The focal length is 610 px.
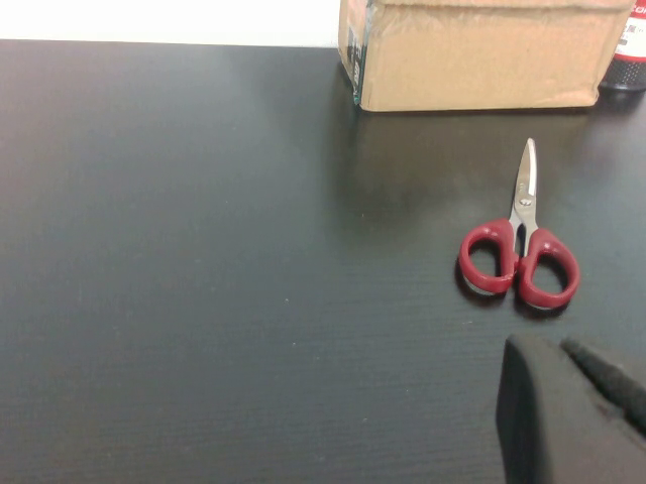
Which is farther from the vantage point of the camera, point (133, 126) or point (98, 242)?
point (133, 126)

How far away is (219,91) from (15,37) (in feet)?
0.631

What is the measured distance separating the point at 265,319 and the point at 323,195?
0.369 feet

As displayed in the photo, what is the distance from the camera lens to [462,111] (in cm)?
48.7

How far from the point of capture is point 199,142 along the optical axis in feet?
1.378

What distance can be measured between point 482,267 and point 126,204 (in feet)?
0.685

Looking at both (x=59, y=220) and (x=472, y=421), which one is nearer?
(x=472, y=421)

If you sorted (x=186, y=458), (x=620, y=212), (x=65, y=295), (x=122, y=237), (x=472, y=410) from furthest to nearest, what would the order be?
(x=620, y=212) → (x=122, y=237) → (x=65, y=295) → (x=472, y=410) → (x=186, y=458)

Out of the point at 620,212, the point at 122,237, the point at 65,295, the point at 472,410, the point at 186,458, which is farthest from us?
the point at 620,212

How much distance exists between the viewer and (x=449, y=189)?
40.3cm

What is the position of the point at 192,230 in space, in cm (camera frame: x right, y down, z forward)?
(-7.2, -1.4, 34.8)

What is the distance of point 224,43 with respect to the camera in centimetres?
54.9

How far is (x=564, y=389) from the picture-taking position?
88 millimetres

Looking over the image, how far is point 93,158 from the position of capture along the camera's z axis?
39.3 centimetres

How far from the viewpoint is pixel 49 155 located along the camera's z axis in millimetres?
392

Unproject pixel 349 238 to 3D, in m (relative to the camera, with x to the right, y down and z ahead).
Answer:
(0.018, -0.010, 0.355)

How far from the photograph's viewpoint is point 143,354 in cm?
28.0

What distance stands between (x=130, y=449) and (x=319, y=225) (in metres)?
0.168

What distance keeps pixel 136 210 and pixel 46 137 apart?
0.336ft

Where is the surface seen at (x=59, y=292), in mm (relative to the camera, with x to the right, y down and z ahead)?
(-128, 18, 303)

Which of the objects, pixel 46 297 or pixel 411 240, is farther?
pixel 411 240

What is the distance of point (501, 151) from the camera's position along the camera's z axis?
0.445 metres

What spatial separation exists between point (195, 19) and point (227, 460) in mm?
411
